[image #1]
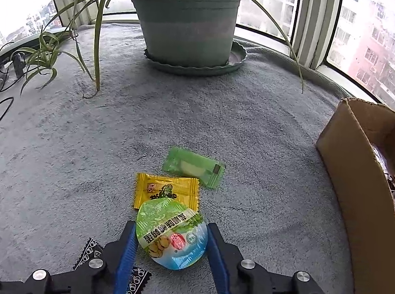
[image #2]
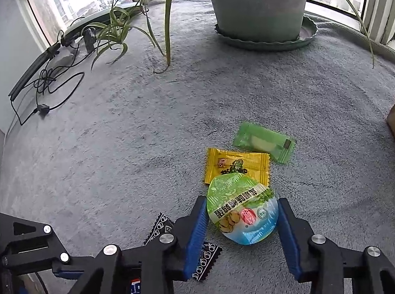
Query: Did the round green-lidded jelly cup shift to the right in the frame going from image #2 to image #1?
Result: no
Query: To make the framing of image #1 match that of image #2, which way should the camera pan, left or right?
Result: left
